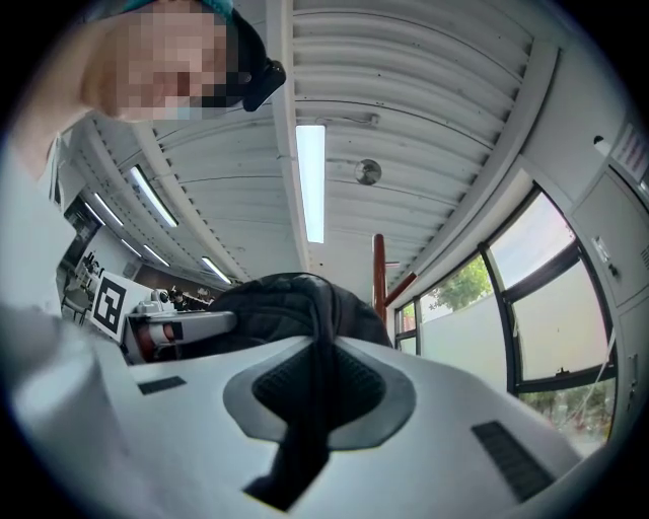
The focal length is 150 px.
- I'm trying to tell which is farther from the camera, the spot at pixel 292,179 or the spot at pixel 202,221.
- the spot at pixel 202,221
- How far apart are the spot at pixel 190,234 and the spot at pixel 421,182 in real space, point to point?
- 4.31 m
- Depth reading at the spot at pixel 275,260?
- 3.14 m
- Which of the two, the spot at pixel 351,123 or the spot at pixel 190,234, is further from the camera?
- the spot at pixel 190,234
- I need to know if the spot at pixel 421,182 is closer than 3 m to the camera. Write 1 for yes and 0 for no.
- 1
